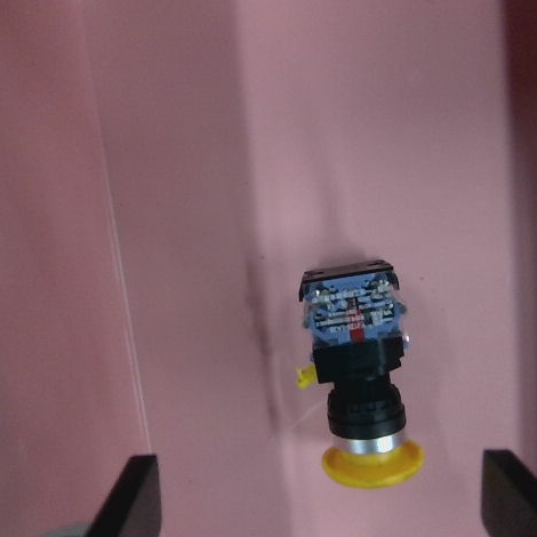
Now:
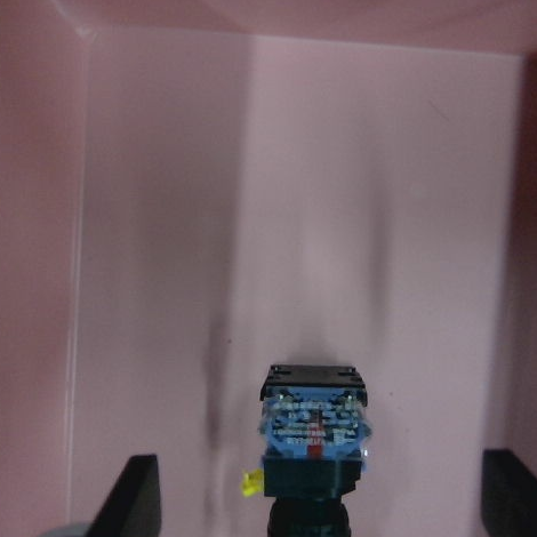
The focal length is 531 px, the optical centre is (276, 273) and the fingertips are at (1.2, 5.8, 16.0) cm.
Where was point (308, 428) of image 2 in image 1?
[348, 315]
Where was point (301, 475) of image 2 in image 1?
[348, 359]
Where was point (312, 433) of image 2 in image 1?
[352, 319]
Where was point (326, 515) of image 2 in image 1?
[378, 391]
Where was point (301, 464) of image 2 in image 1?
[346, 349]
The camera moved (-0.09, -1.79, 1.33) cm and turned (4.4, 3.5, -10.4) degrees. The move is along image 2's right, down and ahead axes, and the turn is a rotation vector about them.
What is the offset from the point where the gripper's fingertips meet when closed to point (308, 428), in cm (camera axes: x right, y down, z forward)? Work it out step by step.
Same point in image 1: (348, 315)
Lens distortion: small
With the camera's turn undone = (348, 315) rotated by (-4.4, -3.5, 10.4) degrees = (303, 365)
Disparity in y = 365 - 428 = -63 px
Pixels from centre = 365 - 273 = 92 px
Depth = (focal length * move down - pixels from centre * move ahead) / disparity = (531 * (-1.79) - 92 * 1.33) / (-63) = (-950.49 - 122.36) / (-63) = -1072.85 / (-63) = 17.0 cm
Right of the camera = (x - centre x) * depth / focal length = (308 - 276) * 17.0 / 531 = 1.0 cm
Down from the camera = (y - centre y) * depth / focal length = (428 - 273) * 17.0 / 531 = 5.0 cm
From the fingertips = (right, down, depth) - fingertips = (1.0, 5.0, 17.0) - (1.2, 5.8, 16.0) = (-0.2, -0.8, 1.0) cm
If I closed now, would that point be between the fingertips? maybe
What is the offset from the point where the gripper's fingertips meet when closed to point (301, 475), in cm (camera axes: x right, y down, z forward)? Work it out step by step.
Same point in image 1: (348, 359)
Lens distortion: small
With the camera's turn undone = (348, 359) rotated by (-4.4, -3.5, 10.4) degrees = (296, 410)
Disparity in y = 410 - 475 = -65 px
Pixels from centre = 410 - 273 = 137 px
Depth = (focal length * move down - pixels from centre * move ahead) / disparity = (531 * (-1.79) - 137 * 1.33) / (-65) = (-950.49 - 182.21) / (-65) = -1132.7 / (-65) = 17.4 cm
Right of the camera = (x - centre x) * depth / focal length = (301 - 276) * 17.4 / 531 = 0.8 cm
Down from the camera = (y - centre y) * depth / focal length = (475 - 273) * 17.4 / 531 = 6.6 cm
From the fingertips = (right, down, depth) - fingertips = (0.8, 6.6, 17.4) - (1.2, 5.8, 16.0) = (-0.4, 0.8, 1.4) cm
If I closed now, would that point be between the fingertips? maybe
